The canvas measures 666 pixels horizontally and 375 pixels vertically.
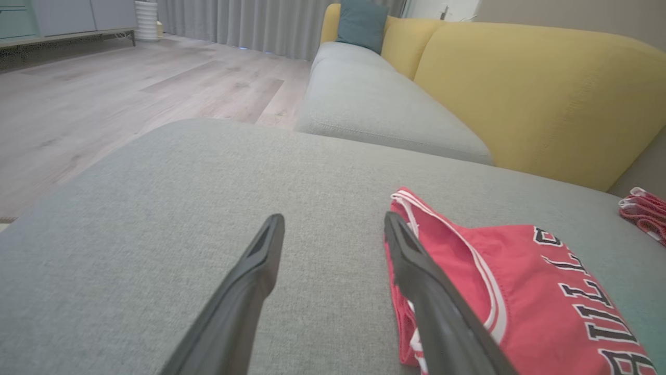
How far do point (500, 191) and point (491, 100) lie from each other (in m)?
0.59

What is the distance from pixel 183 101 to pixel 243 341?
1.75m

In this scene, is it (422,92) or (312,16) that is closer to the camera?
(422,92)

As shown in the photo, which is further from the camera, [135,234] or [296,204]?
[296,204]

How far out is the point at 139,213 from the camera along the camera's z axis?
0.24 meters

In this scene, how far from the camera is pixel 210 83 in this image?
72.76 inches

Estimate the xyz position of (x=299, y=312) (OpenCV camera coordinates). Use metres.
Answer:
(-0.025, 0.086, 0.191)

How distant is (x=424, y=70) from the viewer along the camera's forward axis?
139.3 centimetres

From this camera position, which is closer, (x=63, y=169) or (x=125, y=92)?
(x=63, y=169)

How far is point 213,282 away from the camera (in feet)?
0.65

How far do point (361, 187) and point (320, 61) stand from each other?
143.0 cm

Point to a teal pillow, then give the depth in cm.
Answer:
[361,23], 240.6 cm

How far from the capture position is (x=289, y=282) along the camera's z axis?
208 millimetres

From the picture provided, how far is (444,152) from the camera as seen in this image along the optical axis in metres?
0.67

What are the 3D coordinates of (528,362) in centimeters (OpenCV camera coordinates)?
(13.1, 11.0, 16.3)

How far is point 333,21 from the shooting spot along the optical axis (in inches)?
97.50

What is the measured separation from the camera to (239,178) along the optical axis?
0.997ft

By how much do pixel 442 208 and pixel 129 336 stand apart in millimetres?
325
